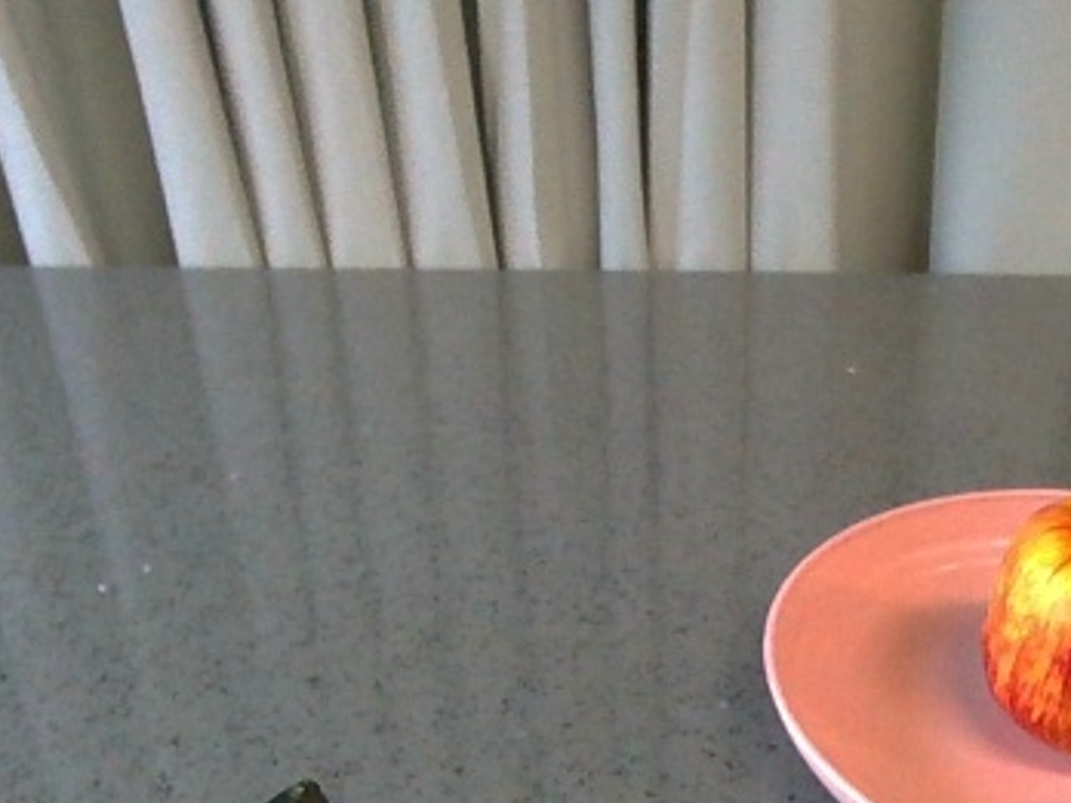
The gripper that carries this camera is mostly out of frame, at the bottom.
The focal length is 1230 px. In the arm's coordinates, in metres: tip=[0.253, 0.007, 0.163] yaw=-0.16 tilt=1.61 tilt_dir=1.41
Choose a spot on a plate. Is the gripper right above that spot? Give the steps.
Plate: pixel (878, 706)
Spot straight below the gripper: below the picture
Gap right in the picture ≈ 0.039 m
Gap up in the picture ≈ 0.208 m
Picture right, in the arm's axes = (cos(yaw), sin(yaw)) = (cos(-0.16), sin(-0.16)) = (0.987, -0.159)
Picture up, in the arm's axes = (-sin(yaw), cos(yaw)) = (0.159, 0.987)
Move = gap right * picture right + gap up * picture up = 0.039 * (0.987, -0.159) + 0.208 * (0.159, 0.987) = (0.072, 0.199) m
Target = tip + move = (0.253, 0.007) + (0.072, 0.199) = (0.325, 0.206) m
Distance to move = sqrt(0.072^2 + 0.199^2) = 0.212 m
Lined up (within 0.02 m)? 0.212 >= 0.02, so no
